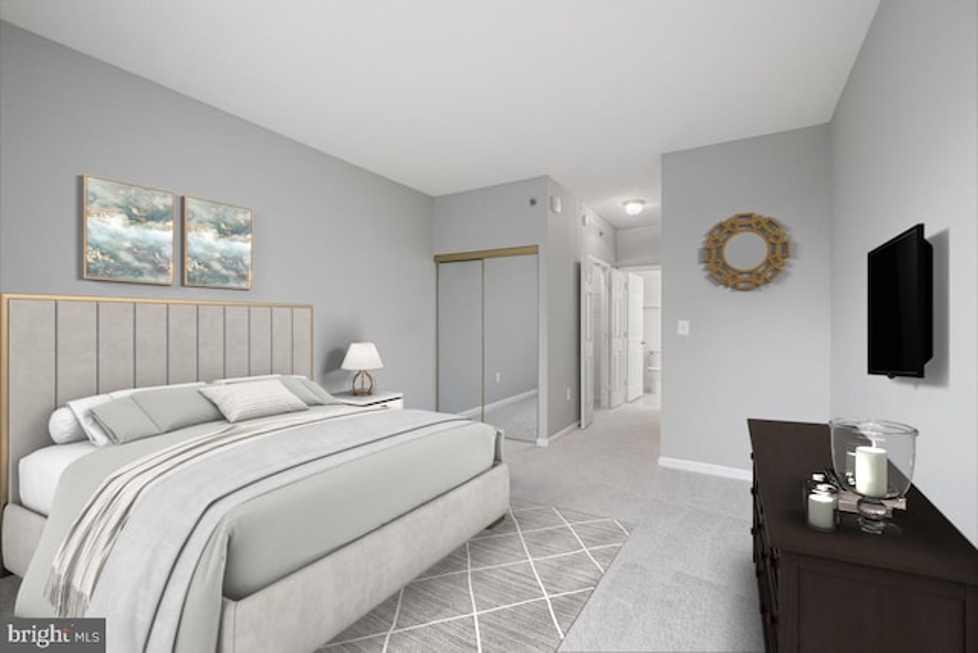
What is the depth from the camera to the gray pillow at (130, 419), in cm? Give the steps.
Edges: (90, 409), (161, 432)
Physical size across the view ≈ 37.0 cm
Apparent size = √((161 - 90)² + (432 - 409)²) = 75 px
Focal length ≈ 460 px
Distance from the camera = focal length · physical size / apparent size = 460 · 37.0 / 75 = 226.9 cm
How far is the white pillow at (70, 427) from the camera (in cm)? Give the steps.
Edges: (58, 408), (77, 442)
Physical size across the view ≈ 19.9 cm
Apparent size = √((77 - 58)² + (442 - 408)²) = 39 px
Distance from the camera = focal length · physical size / apparent size = 460 · 19.9 / 39 = 234.7 cm
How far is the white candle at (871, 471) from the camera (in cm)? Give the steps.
Edges: (871, 446), (871, 497)
Physical size across the view ≈ 12.8 cm
Apparent size = 497 - 446 = 51 px
Distance from the camera = focal length · physical size / apparent size = 460 · 12.8 / 51 = 115.5 cm
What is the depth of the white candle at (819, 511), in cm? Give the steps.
Edges: (821, 492), (821, 530)
Physical size across the view ≈ 9.3 cm
Apparent size = 530 - 492 = 38 px
Distance from the camera = focal length · physical size / apparent size = 460 · 9.3 / 38 = 112.6 cm
